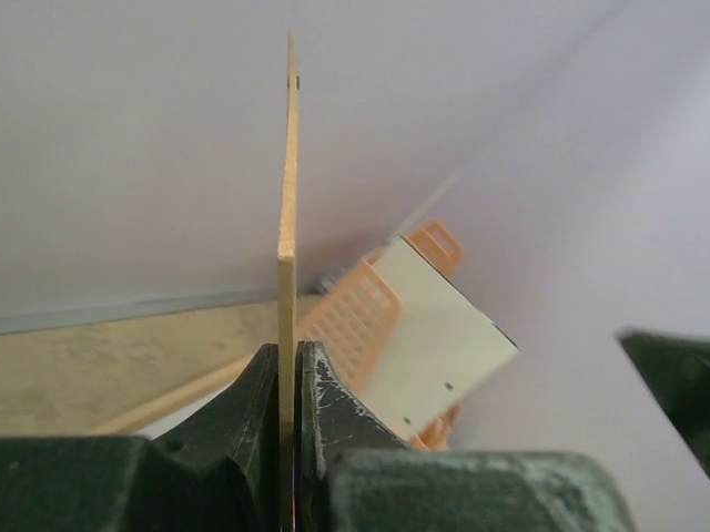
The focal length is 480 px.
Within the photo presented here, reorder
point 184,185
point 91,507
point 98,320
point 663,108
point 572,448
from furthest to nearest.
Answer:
point 572,448 → point 663,108 → point 98,320 → point 184,185 → point 91,507

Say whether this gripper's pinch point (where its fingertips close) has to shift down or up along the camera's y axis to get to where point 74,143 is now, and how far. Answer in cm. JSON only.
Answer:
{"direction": "up", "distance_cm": 14.3}

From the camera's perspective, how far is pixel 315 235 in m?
0.86

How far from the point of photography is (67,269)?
0.56 m

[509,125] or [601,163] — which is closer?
[601,163]

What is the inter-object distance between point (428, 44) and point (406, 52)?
0.04 meters

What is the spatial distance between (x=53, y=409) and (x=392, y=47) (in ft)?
1.91

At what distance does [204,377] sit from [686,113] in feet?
2.73

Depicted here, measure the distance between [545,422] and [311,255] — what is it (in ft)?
1.75

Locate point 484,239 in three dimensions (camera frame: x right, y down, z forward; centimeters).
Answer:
(25.1, -5.1, 95.4)

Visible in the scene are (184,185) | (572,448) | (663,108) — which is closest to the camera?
(184,185)

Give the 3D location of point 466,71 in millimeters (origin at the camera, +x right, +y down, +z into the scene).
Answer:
(159, -280, 700)

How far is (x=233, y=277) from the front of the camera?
820 mm

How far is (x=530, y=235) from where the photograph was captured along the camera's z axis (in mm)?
903

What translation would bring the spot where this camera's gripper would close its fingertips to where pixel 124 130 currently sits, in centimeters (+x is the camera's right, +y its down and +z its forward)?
(-20.8, -16.0, 30.5)

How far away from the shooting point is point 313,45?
0.50 meters

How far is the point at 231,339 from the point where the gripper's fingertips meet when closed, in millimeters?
655

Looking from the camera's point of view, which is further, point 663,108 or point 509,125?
point 509,125

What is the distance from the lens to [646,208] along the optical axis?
796 millimetres

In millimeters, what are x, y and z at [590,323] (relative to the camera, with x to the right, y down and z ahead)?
(404, 99, 847)

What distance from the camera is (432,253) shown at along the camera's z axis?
0.90 m

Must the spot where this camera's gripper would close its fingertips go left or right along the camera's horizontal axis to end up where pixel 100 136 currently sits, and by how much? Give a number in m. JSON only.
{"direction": "left", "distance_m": 0.227}

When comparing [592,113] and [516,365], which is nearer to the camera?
[592,113]

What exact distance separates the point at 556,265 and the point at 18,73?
0.83 metres

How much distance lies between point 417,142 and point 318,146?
208 mm

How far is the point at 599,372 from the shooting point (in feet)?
2.76

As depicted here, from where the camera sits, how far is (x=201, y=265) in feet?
2.39
